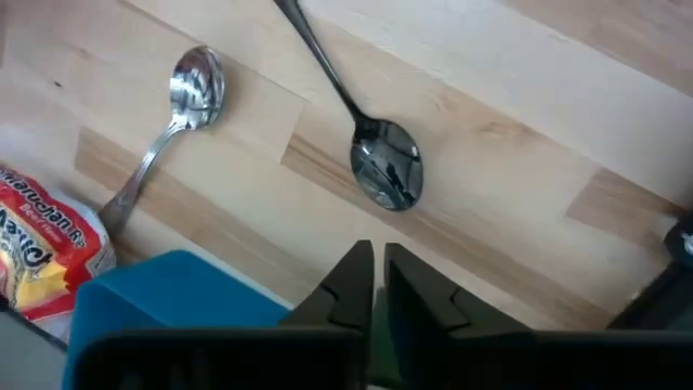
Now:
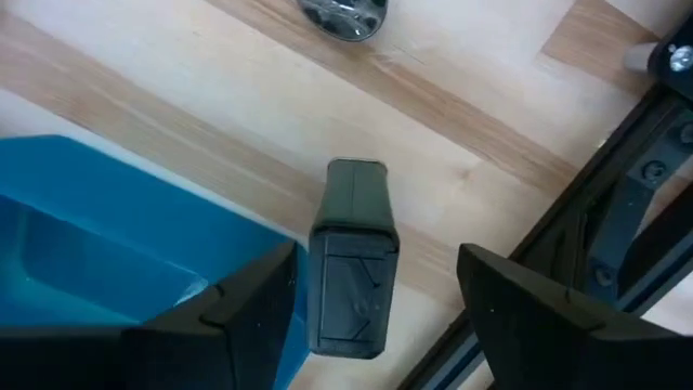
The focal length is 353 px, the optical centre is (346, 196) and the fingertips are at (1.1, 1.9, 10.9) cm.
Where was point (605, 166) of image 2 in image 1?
[637, 322]
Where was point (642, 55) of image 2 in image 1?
[664, 230]
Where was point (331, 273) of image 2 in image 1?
out of view
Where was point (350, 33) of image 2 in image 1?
[396, 205]
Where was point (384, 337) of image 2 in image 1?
out of view
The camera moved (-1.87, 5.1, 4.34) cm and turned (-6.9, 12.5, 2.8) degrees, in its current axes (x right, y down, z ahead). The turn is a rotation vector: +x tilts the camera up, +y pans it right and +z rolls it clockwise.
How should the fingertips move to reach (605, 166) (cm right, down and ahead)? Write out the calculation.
In image 1: (637, 322)
Lens distortion: small
With the camera's turn undone = (637, 322) rotated by (6.9, -12.5, -2.8) degrees = (523, 252)
Shift in y = 252 - 166 = 86 px
Pixels from centre = 252 - 196 = 56 px
Depth = (focal length * move down - pixels from centre * move ahead) / shift = (353 * 5.1 - 56 * 4.34) / 86 = (1800.3 - 243.04) / 86 = 1557.26 / 86 = 18.1 cm
Right of the camera ~ 13.5 cm
Down from the camera ~ -1.6 cm
From the fingertips = (right, down, depth) - fingertips = (13.5, -1.6, 18.1) - (1.1, 1.9, 10.9) = (12.4, -3.5, 7.2) cm
Between the fingers? no
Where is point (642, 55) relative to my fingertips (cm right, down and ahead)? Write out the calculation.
In image 1: (664, 230)
Lens distortion: small
With the camera's turn undone = (664, 230) rotated by (6.9, -12.5, -2.8) degrees = (546, 174)
Shift in y = 174 - 55 = 119 px
Pixels from centre = 174 - 196 = -22 px
Depth = (focal length * move down - pixels from centre * move ahead) / shift = (353 * 5.1 - (-22) * 4.34) / 119 = (1800.3 - (-95.48)) / 119 = 1895.78 / 119 = 15.9 cm
Right of the camera ~ 13.5 cm
Down from the camera ~ -6.5 cm
From the fingertips = (right, down, depth) - fingertips = (13.5, -6.5, 15.9) - (1.1, 1.9, 10.9) = (12.4, -8.4, 5.0) cm
Between the fingers? no
